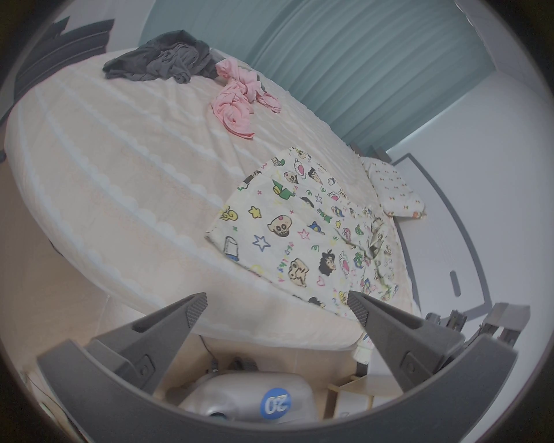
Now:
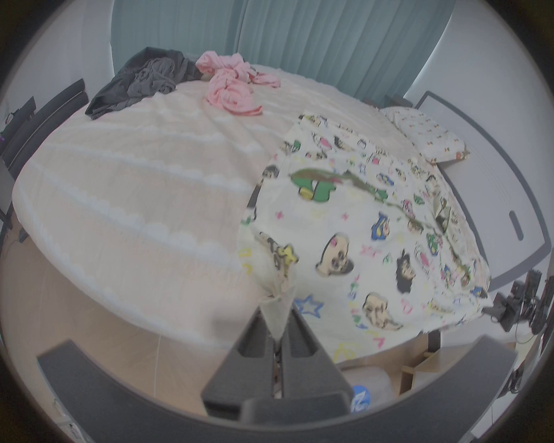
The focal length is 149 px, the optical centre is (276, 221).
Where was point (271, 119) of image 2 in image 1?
[258, 147]
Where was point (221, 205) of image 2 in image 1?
[199, 211]
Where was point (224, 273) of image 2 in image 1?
[190, 261]
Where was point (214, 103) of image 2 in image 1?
[217, 113]
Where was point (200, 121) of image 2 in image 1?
[200, 130]
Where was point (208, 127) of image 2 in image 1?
[205, 139]
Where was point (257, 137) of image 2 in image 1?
[241, 161]
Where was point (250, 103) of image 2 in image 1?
[246, 126]
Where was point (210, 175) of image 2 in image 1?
[196, 184]
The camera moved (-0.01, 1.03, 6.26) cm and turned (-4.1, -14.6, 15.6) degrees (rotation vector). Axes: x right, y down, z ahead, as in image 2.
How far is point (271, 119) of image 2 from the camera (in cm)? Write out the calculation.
Match in image 1: (258, 147)
Lens distortion: too large to triangulate
Estimated depth ≈ 26.6 cm
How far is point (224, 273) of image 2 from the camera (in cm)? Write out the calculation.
Match in image 1: (190, 261)
Lens distortion: too large to triangulate
Estimated depth ≈ 11.7 cm
